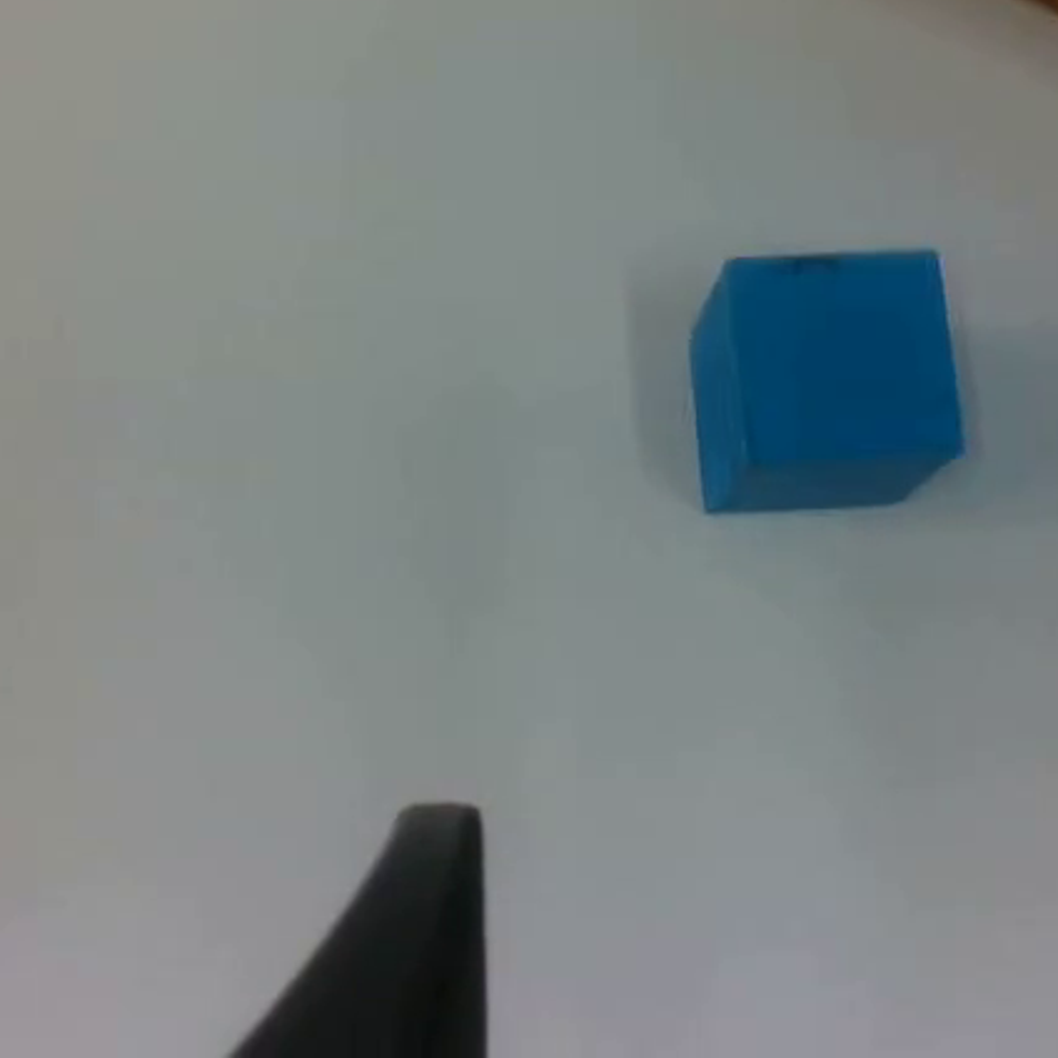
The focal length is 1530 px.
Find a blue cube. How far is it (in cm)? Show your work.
Position in the image: (819, 353)
Edge pixels: (695, 388), (954, 374)
Size in the image = √((954 − 695)² + (388 − 374)²) = 259 px
Physical size ≈ 6.2 cm
Depth = focal length × physical size ÷ size in the image = 1530 × 6.2 ÷ 259 = 36.6 cm
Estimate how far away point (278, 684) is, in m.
0.361
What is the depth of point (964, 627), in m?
0.379
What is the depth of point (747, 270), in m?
0.349
